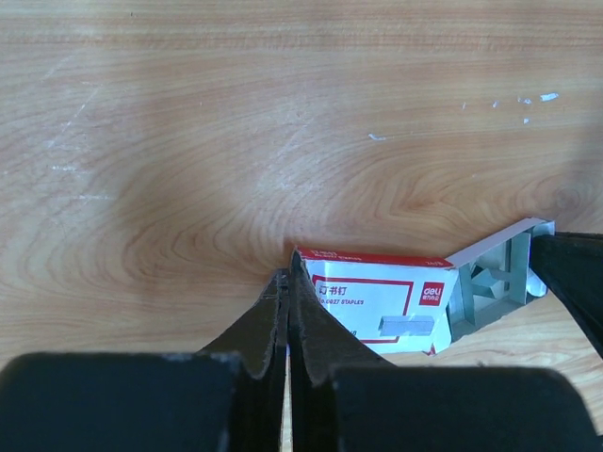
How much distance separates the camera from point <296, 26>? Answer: About 12.7 cm
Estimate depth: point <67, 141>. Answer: About 11.6 cm
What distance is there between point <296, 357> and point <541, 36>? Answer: About 15.8 cm
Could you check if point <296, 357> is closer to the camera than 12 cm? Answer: Yes
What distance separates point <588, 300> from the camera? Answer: About 16.2 cm
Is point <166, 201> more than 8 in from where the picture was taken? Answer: No
